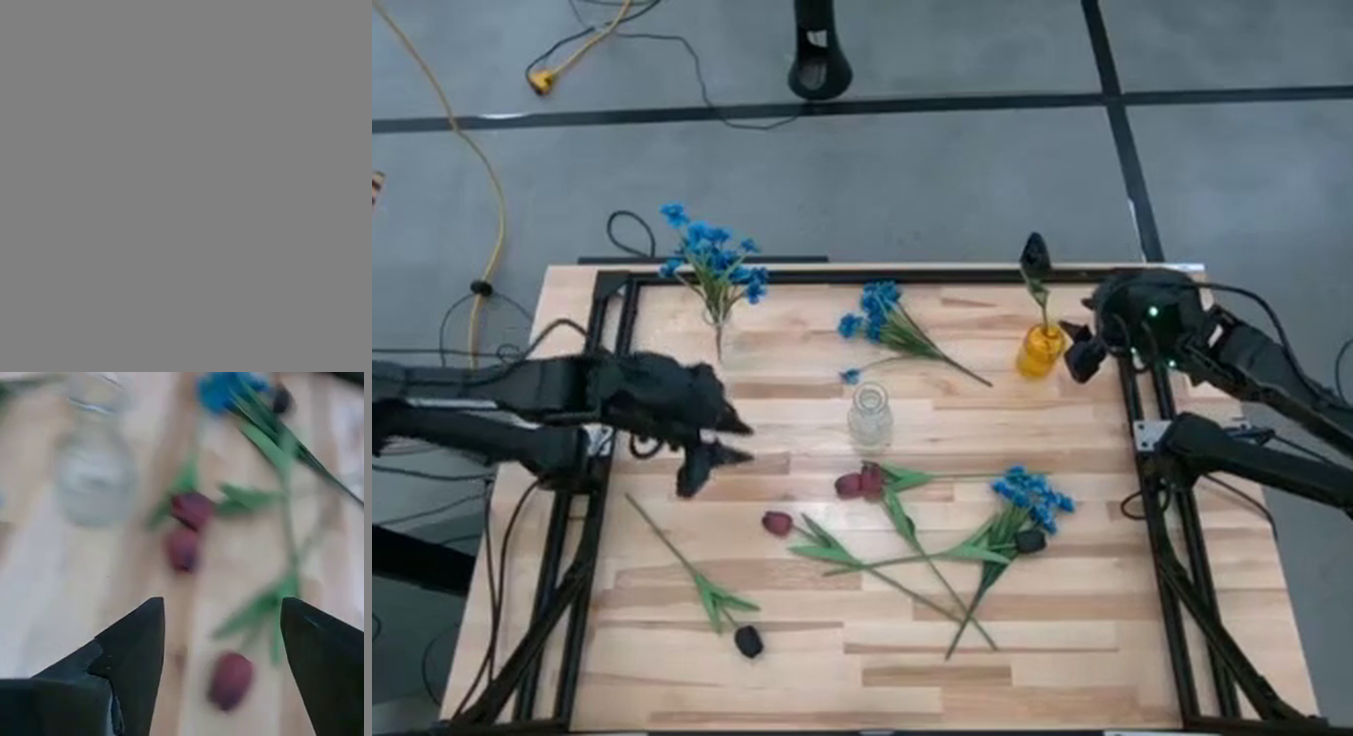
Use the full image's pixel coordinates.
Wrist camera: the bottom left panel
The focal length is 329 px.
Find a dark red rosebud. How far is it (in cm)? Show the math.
Position in the image: (231, 677)
Edge pixels: (217, 707), (242, 656)
Span in the image = √((242 - 217)² + (707 - 656)²) = 57 px
Actual span ≈ 4.5 cm
Depth = focal length · actual span / span in the image = 329 · 4.5 / 57 = 26.0 cm
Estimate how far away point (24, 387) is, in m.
0.384
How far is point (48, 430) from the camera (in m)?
0.364
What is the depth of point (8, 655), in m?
0.251
